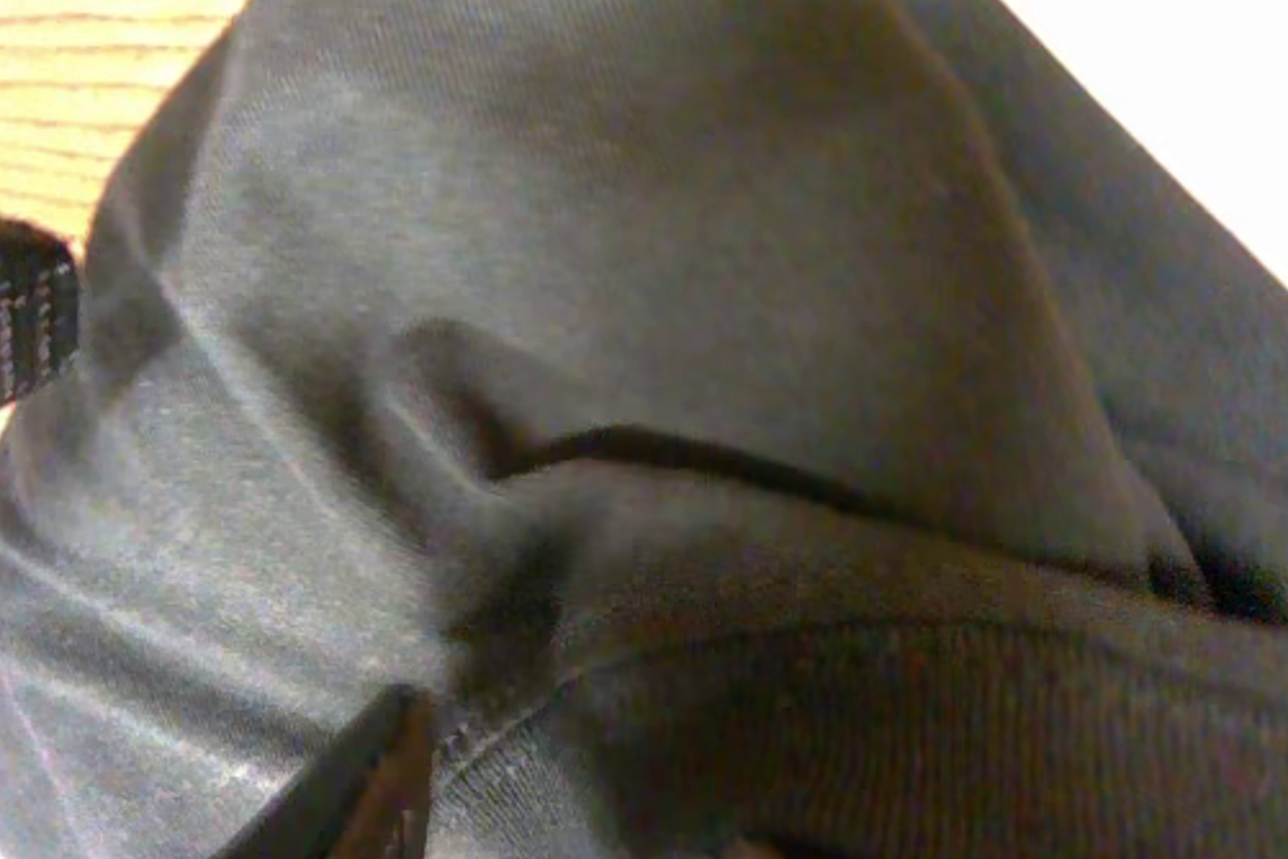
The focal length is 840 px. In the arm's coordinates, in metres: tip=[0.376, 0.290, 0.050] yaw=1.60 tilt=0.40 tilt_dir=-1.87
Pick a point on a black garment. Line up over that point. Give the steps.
Black garment: at (690, 392)
Spot straight below the gripper: (540, 732)
Offset right in the picture ≈ 0.010 m
Offset up in the picture ≈ 0.036 m
Picture right, in the arm's axes = (cos(yaw), sin(yaw)) = (cos(1.60), sin(1.60)) = (-0.029, 1.000)
Picture up, in the arm's axes = (-sin(yaw), cos(yaw)) = (-1.000, -0.029)
Move = offset right × picture right + offset up × picture up = 0.010 × (-0.029, 1.000) + 0.036 × (-1.000, -0.029) = (-0.036, 0.009) m
Target = tip + move = (0.376, 0.290) + (-0.036, 0.009) = (0.340, 0.299) m
Length of the move = √((-0.036)² + 0.009²) = 0.037 m
Lined up before moving (within 0.02 m)? 0.037 ≥ 0.02, so no
